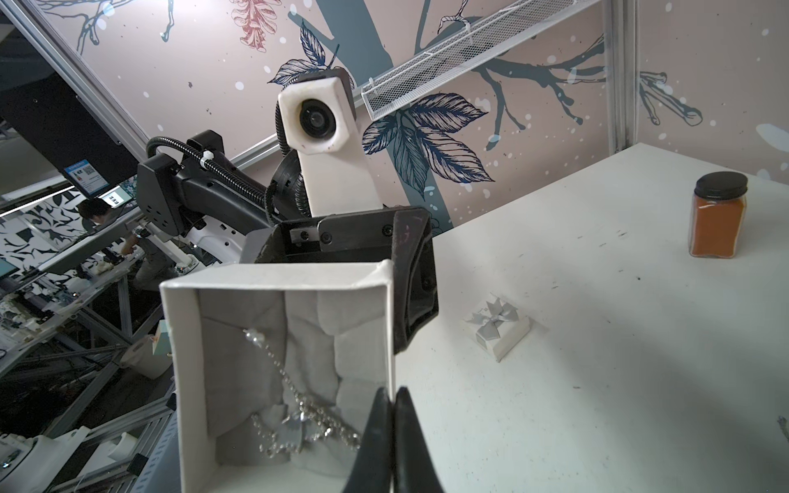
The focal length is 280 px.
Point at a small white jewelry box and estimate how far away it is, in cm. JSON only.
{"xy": [499, 324], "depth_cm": 41.4}
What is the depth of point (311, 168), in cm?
17.3
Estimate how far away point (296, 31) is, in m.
0.557
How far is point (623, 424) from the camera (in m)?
0.299
